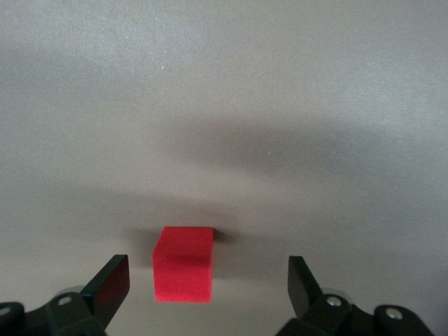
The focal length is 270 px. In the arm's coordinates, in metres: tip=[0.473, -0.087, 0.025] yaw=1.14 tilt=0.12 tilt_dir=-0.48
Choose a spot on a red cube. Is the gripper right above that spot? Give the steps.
Red cube: at (183, 262)
Going straight down, the gripper lands at: (209, 273)
Error right in the image ≈ -0.015 m
Error up in the image ≈ 0.009 m
Image right, in the arm's axes = (cos(yaw), sin(yaw)) = (cos(1.14), sin(1.14)) = (0.418, 0.909)
Image up, in the arm's axes = (-sin(yaw), cos(yaw)) = (-0.909, 0.418)
Move = error right × image right + error up × image up = -0.015 × (0.418, 0.909) + 0.009 × (-0.909, 0.418) = (-0.014, -0.010) m
Goal = tip + move = (0.473, -0.087) + (-0.014, -0.010) = (0.459, -0.097) m
Length of the move = √((-0.014)² + (-0.010)²) = 0.017 m
Lined up (within 0.02 m)? 0.017 < 0.02, so yes
